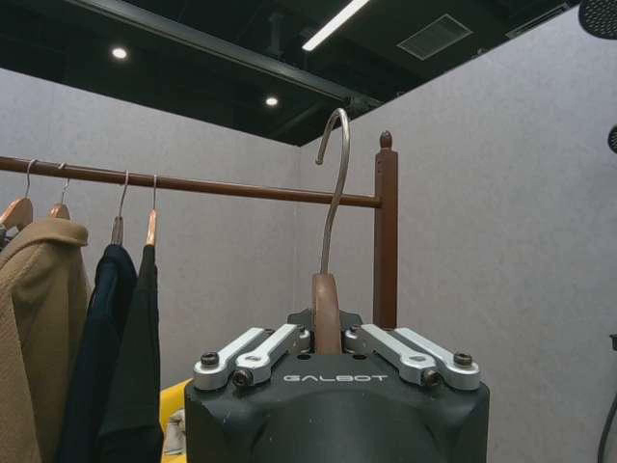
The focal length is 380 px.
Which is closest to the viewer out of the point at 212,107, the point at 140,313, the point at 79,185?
the point at 140,313

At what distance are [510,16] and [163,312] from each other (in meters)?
3.904

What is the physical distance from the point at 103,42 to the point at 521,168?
5.562 meters

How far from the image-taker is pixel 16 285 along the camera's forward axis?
0.454 meters

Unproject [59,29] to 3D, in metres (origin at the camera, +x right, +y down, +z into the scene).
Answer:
(-3.126, -2.611, 4.764)

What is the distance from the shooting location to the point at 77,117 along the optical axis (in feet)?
6.687

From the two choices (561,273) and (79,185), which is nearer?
(561,273)

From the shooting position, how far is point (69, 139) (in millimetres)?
2007

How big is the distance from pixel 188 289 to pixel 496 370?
5.504 feet

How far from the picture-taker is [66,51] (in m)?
4.795

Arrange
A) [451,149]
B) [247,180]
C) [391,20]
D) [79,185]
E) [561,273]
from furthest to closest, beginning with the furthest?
[391,20], [247,180], [79,185], [451,149], [561,273]

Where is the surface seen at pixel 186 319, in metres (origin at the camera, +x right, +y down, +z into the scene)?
(-0.704, 0.513, 2.248)

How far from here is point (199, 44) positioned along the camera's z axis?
3737mm

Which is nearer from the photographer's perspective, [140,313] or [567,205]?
[140,313]

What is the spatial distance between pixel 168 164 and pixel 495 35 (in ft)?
11.127

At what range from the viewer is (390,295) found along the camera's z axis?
0.744 meters

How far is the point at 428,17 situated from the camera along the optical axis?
3.546 metres

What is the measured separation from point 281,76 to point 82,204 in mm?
2934

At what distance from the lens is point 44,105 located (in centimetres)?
196.5

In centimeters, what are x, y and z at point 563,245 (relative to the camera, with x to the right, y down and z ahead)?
(84.2, 3.7, 121.6)

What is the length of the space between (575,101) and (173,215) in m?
1.997

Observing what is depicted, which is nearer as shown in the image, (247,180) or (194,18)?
(247,180)

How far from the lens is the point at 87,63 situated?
4.914 metres
